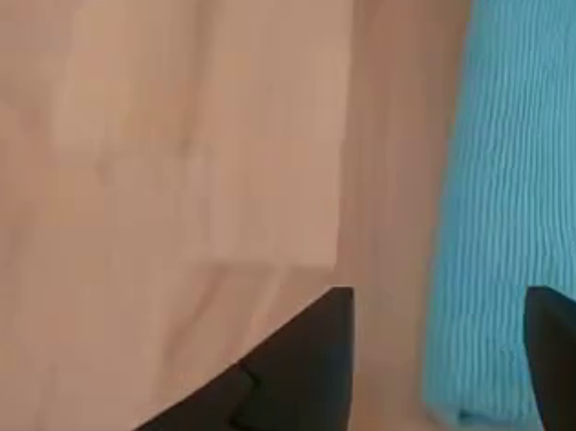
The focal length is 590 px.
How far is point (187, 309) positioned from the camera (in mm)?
177

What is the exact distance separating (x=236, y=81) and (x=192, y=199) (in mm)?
43

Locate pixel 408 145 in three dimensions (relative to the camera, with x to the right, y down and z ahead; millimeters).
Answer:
(39, -22, 185)

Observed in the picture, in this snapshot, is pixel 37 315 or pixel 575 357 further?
pixel 37 315

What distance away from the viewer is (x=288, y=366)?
0.244 ft

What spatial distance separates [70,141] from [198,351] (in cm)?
7.9

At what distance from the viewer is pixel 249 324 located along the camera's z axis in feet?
0.57

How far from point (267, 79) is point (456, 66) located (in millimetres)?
63

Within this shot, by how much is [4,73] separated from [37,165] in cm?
3.6

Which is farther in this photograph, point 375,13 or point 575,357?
point 375,13

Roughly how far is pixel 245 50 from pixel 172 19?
0.093 feet

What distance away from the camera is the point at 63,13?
215mm

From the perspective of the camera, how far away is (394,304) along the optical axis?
0.17 meters

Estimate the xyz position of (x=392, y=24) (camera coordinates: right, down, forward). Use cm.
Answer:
(3.6, -6.6, 20.0)

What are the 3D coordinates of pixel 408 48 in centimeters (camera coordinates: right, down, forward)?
(4.1, -5.7, 19.6)

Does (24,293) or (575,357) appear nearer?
(575,357)

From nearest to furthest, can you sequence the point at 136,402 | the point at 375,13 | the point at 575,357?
the point at 575,357 → the point at 136,402 → the point at 375,13

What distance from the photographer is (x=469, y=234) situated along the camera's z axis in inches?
6.62

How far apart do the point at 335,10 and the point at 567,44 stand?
0.08 meters

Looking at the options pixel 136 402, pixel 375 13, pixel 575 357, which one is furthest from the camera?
pixel 375 13

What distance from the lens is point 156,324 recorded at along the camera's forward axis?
17.7 centimetres

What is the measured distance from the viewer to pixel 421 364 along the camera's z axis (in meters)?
0.16

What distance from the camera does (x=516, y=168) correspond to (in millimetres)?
176
